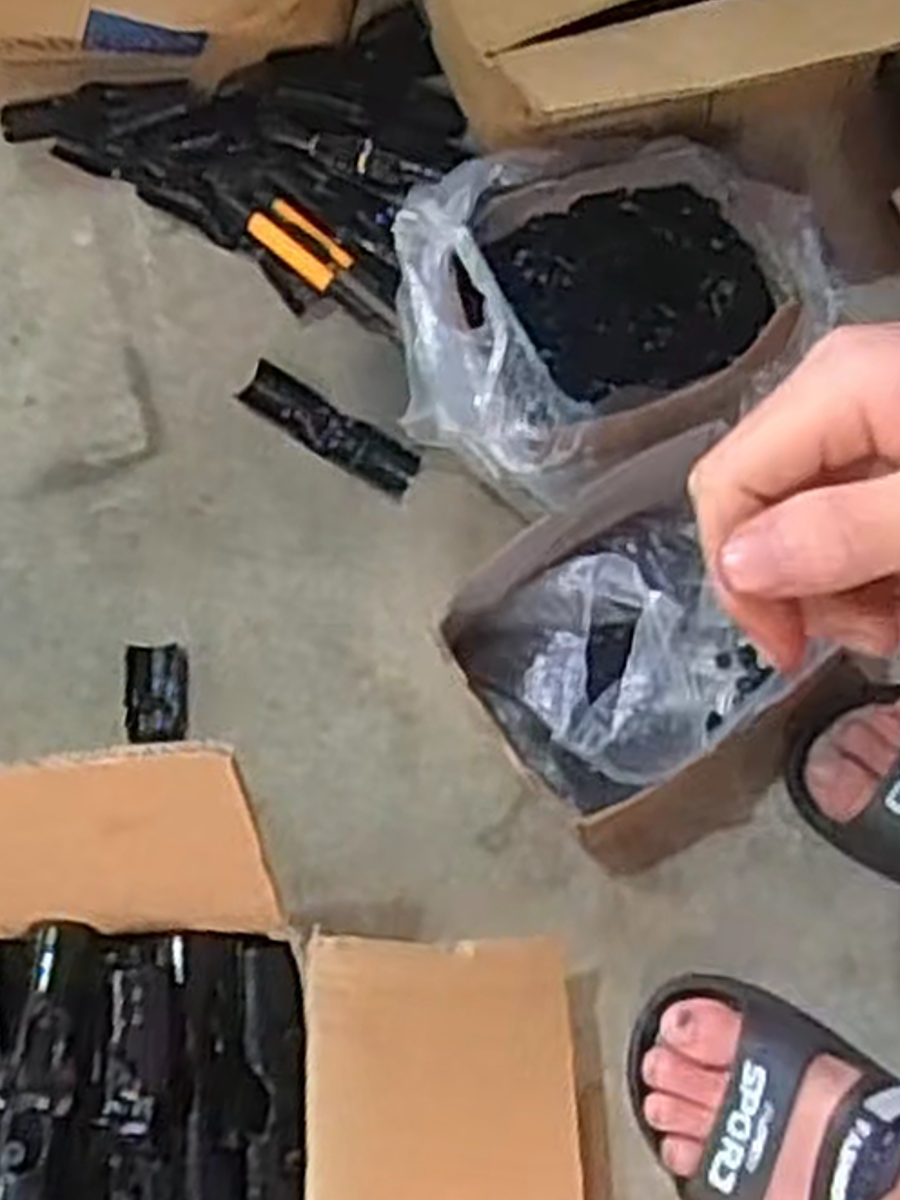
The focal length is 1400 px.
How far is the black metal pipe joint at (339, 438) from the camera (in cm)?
89.7
